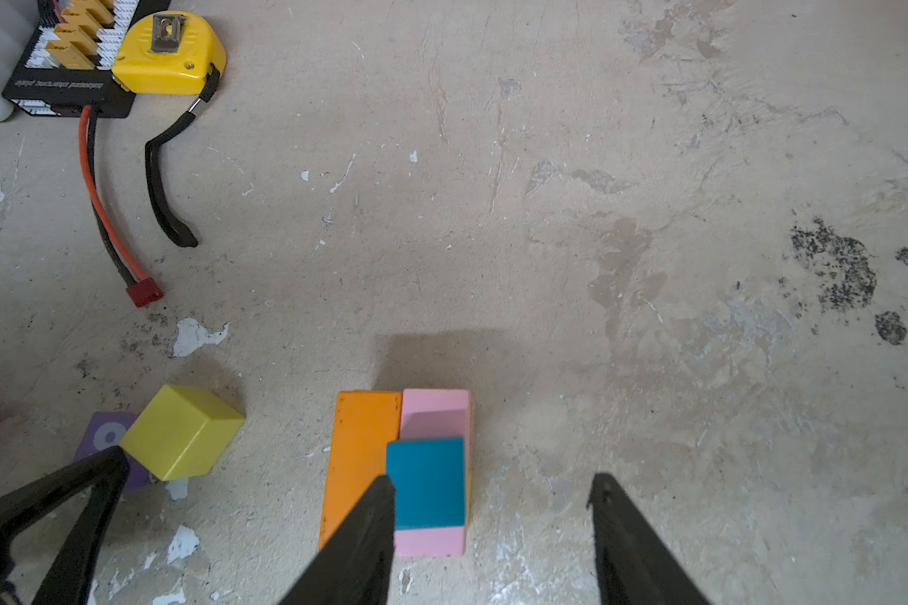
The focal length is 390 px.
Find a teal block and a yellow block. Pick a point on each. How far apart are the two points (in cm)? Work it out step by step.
Teal block: pixel (425, 464), depth ≈ 15.1 cm
Yellow block: pixel (177, 438), depth ≈ 17.9 cm
Offset in the image plane ≈ 11.9 cm
Depth offset = 17.9 − 15.1 = 2.8 cm
Straight-line distance = √(offset in the image plane² + depth offset²) = √(11.9² + 2.8²) = 12.2 cm
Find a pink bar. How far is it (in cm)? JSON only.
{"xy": [441, 542], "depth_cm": 15.6}
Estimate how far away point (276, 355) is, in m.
0.222
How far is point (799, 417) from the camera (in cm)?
21.5
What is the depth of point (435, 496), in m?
0.147
